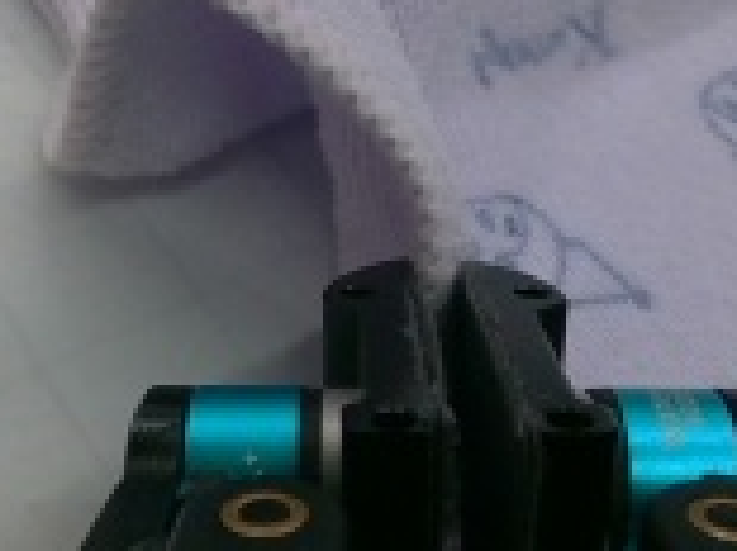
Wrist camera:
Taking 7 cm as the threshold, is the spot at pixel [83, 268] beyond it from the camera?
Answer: yes
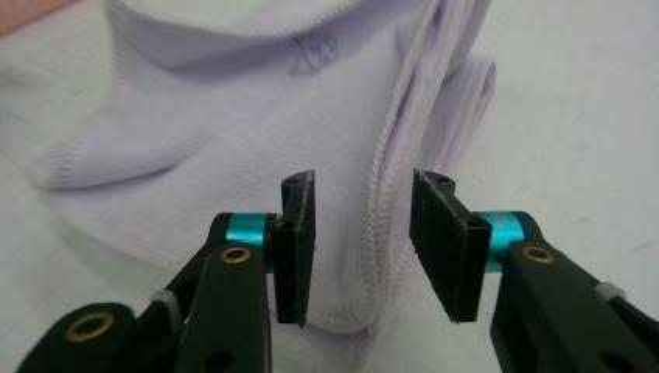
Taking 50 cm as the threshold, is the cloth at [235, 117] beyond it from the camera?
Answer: no
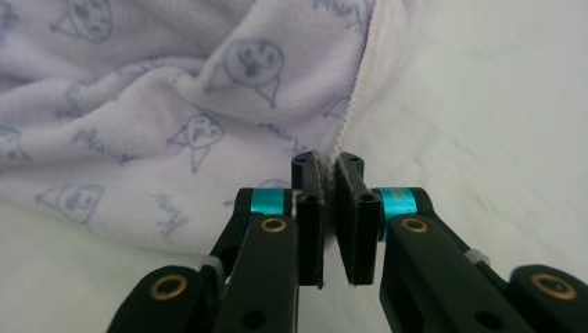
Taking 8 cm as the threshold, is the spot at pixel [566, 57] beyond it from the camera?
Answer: yes
